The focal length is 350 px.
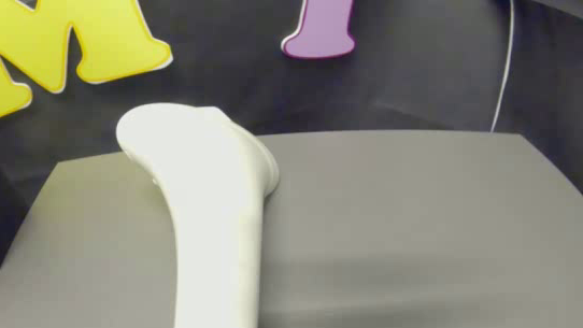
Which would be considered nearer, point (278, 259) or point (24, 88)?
point (278, 259)

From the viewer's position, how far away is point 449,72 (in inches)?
24.69

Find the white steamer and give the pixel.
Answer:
(211, 275)

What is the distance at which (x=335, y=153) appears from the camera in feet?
0.924

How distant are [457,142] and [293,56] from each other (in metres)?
0.380

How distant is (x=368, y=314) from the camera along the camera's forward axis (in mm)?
152

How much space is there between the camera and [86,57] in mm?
490

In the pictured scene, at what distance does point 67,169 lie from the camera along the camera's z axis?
0.266m

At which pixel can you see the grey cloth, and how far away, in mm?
[431, 275], 172 mm

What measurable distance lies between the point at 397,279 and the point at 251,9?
0.518 metres

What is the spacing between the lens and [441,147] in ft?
0.980

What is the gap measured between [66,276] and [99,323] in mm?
46

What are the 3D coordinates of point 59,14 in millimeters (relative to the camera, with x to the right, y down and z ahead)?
(-340, -310, 420)

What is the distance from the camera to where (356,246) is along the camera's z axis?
19.2cm

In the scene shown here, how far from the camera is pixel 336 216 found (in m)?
0.215

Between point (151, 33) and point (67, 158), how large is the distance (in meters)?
0.350

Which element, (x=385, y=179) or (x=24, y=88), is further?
(x=24, y=88)

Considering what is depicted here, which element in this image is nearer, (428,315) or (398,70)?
(428,315)

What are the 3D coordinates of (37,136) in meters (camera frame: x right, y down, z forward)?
(-0.497, -0.095, 0.563)
